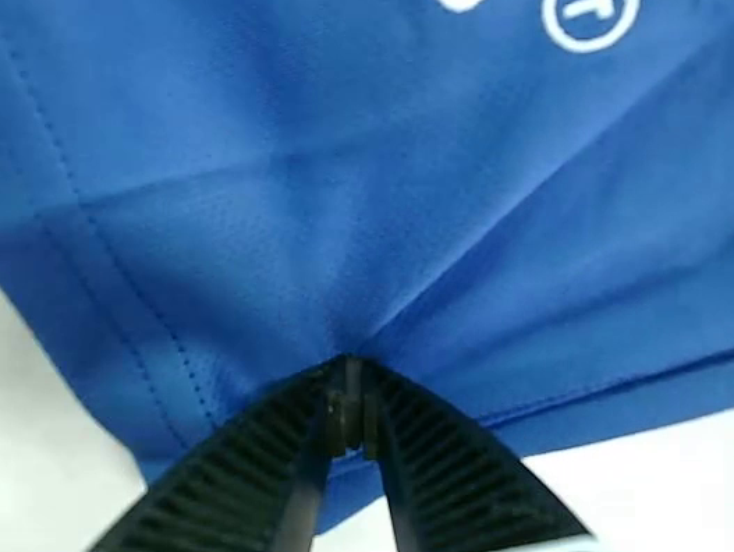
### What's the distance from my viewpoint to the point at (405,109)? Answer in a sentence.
Measured from the camera, the point at (405,109) is 9.7 centimeters away.

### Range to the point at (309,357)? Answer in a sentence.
From where the picture was taken, the point at (309,357) is about 11.6 centimeters away.

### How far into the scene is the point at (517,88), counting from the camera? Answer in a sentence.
The range from the camera to the point at (517,88) is 9.7 centimeters.

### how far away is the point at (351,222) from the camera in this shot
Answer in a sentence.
The z-distance from the camera to the point at (351,222) is 10.4 centimeters.

